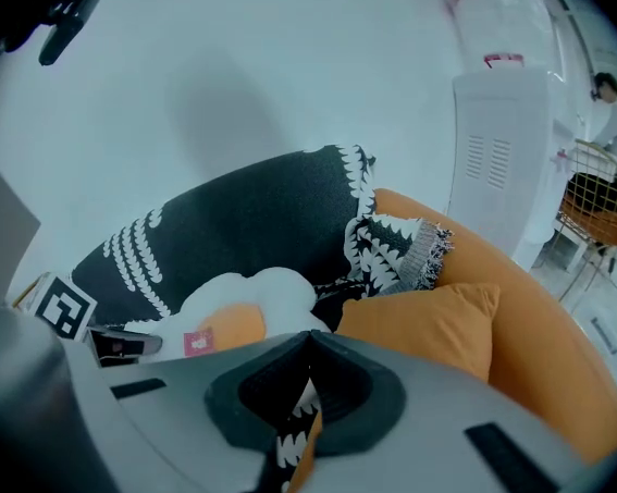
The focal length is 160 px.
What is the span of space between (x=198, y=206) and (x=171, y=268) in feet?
0.546

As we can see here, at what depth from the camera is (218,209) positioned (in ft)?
0.998

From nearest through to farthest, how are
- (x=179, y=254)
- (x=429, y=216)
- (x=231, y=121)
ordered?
1. (x=429, y=216)
2. (x=231, y=121)
3. (x=179, y=254)

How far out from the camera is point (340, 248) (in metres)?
0.333

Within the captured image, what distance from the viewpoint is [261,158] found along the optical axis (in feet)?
1.074

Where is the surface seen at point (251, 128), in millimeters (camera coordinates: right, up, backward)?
(-119, 245, -293)

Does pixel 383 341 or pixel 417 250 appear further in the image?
pixel 417 250

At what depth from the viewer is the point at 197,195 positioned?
0.302 meters

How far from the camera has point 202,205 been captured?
0.986 ft

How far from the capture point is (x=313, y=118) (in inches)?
11.73

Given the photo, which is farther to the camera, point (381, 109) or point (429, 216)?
point (381, 109)

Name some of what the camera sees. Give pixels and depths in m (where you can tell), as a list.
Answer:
- egg pillow [254, 294]
- sofa [552, 372]
- orange pillow [428, 321]: 0.108 m

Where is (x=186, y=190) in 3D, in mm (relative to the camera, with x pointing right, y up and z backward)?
(-289, 133, -331)

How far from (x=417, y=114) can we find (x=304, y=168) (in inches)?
13.18

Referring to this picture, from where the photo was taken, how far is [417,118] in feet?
1.004

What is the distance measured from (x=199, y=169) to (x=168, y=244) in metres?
0.183

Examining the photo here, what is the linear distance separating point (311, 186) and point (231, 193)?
0.159 metres

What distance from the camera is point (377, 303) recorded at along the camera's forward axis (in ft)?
0.526
